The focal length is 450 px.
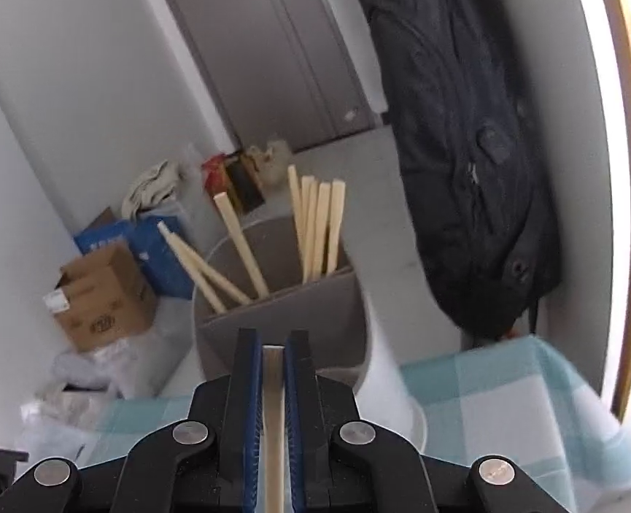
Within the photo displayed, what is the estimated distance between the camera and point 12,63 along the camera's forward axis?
119.0 centimetres

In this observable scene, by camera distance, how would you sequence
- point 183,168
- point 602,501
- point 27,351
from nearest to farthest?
point 602,501 < point 27,351 < point 183,168

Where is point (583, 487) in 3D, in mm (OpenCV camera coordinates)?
(274, 236, 352)

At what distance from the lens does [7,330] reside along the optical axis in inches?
40.31

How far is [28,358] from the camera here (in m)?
1.069

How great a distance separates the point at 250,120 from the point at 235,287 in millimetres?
2433

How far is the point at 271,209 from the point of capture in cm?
195.3

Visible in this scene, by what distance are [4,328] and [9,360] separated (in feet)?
0.292

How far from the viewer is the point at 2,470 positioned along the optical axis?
0.155 meters

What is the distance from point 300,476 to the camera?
74mm

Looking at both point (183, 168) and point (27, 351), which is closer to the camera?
point (27, 351)

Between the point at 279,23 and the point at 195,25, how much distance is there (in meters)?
0.502

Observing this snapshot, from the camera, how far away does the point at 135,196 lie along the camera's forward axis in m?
1.496

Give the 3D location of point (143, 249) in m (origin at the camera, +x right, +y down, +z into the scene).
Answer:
(-0.534, -0.016, 1.331)

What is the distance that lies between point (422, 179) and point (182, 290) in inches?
45.91

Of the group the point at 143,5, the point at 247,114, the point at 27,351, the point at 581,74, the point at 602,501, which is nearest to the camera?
the point at 581,74

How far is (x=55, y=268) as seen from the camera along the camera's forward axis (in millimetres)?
1244

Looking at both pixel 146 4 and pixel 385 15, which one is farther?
pixel 146 4

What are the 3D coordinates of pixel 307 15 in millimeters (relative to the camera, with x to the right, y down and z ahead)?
(-23, -1284, 2167)

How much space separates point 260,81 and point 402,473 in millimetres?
2585

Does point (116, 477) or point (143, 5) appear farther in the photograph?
point (143, 5)

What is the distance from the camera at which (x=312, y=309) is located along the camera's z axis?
267 millimetres

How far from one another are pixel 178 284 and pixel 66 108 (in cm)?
80.7
